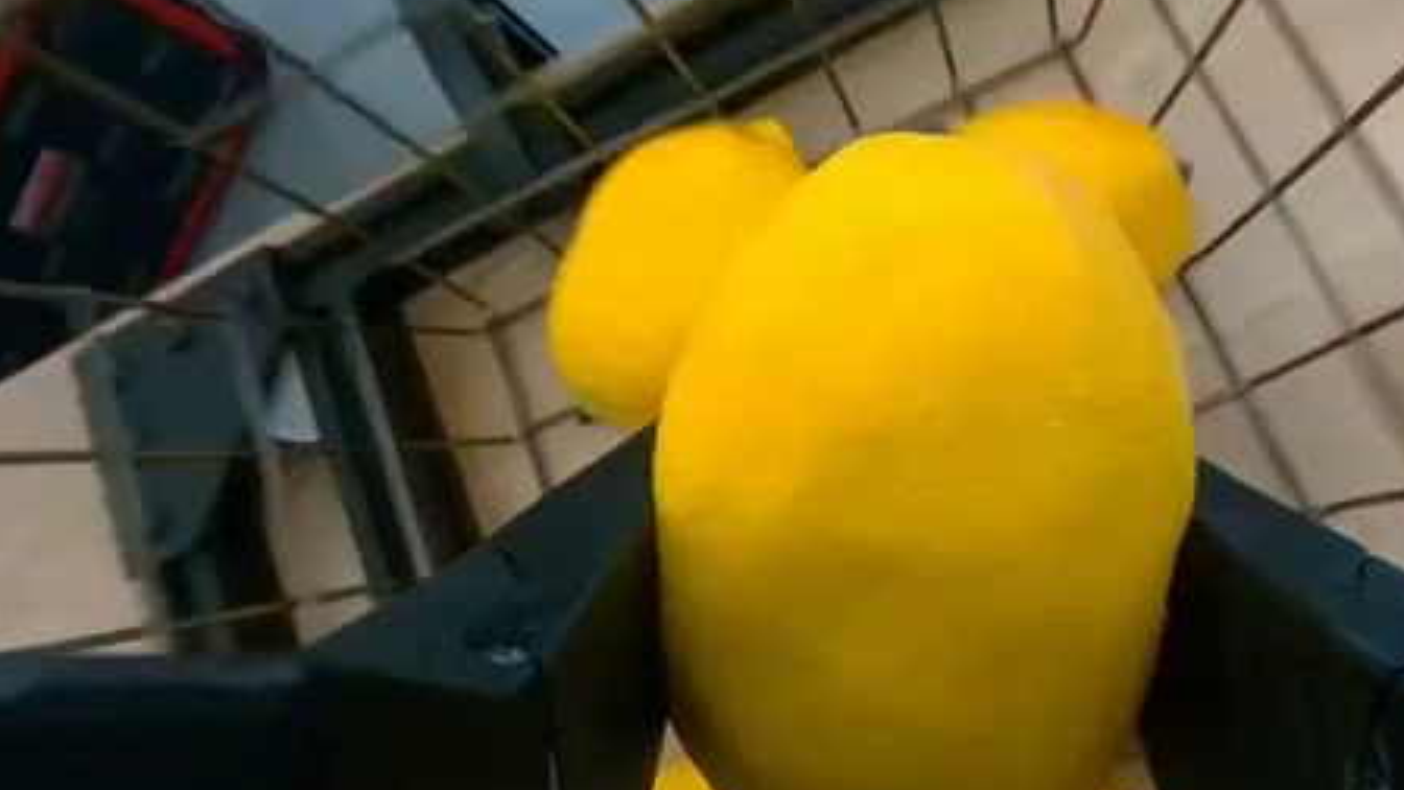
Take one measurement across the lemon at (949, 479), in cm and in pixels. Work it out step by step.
Physical size ≈ 4.4 cm
Edge pixels: (656, 479), (1192, 479)
Size in the image = 1192 - 656 = 536 px
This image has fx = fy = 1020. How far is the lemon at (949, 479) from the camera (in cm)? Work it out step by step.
Depth = focal length * physical size / size in the image = 1020 * 4.4 / 536 = 8.4 cm
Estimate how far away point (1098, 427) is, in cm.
7.9
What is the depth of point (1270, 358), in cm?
20.7
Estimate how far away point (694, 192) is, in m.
0.200
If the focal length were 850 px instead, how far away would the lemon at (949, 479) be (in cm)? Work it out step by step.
Depth = focal length * physical size / size in the image = 850 * 4.4 / 536 = 7.0 cm
